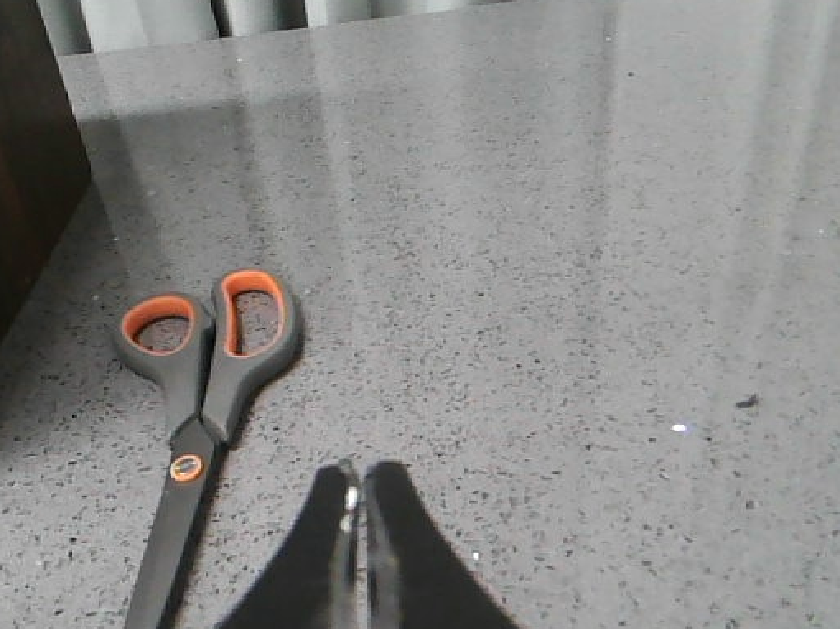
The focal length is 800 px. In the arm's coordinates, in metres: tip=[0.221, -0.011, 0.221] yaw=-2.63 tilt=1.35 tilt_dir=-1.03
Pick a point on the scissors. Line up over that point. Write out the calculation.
Scissors: pixel (210, 389)
Spot straight below the gripper: below the picture
Error right in the picture ≈ -0.067 m
Error up in the picture ≈ 0.151 m
Picture right, in the arm's axes = (cos(yaw), sin(yaw)) = (cos(-2.63), sin(-2.63)) = (-0.872, -0.490)
Picture up, in the arm's axes = (-sin(yaw), cos(yaw)) = (0.490, -0.872)
Move = error right · picture right + error up · picture up = -0.067 · (-0.872, -0.490) + 0.151 · (0.490, -0.872) = (0.132, -0.099) m
Target = tip + move = (0.221, -0.011) + (0.132, -0.099) = (0.353, -0.110) m
Distance to move = √(0.132² + (-0.099)²) = 0.165 m
Already lined up (within 0.02 m)? 0.165 ≥ 0.02, so no
